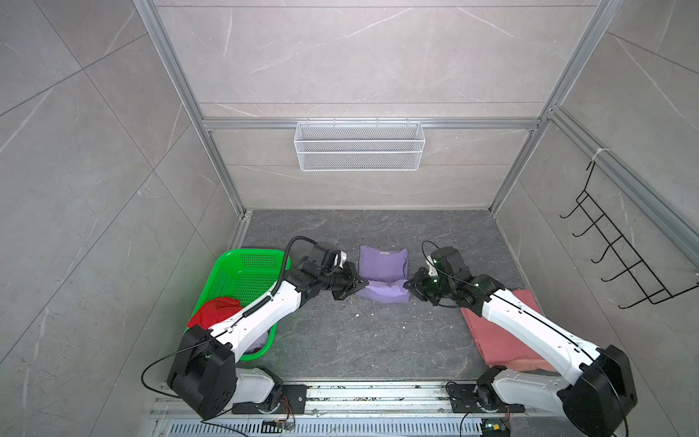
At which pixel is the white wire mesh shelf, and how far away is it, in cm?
(406, 147), 90.3 cm
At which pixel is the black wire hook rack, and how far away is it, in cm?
(599, 219), 73.1 cm
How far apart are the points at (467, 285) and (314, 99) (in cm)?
74.4
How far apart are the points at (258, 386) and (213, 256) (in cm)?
62.0
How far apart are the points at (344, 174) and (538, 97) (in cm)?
72.1
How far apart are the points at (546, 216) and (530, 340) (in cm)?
66.3
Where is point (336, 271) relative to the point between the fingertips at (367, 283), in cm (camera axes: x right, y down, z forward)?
-8.6, -4.7, -8.7
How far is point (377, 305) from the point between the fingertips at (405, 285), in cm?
17.2
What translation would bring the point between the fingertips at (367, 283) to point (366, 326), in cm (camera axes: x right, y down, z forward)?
0.3, 16.2, 9.5
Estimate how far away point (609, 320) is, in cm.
72.3
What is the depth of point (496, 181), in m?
1.148
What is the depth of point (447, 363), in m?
0.818
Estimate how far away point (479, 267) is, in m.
1.036
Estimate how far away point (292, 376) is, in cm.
79.3
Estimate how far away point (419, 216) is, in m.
1.205
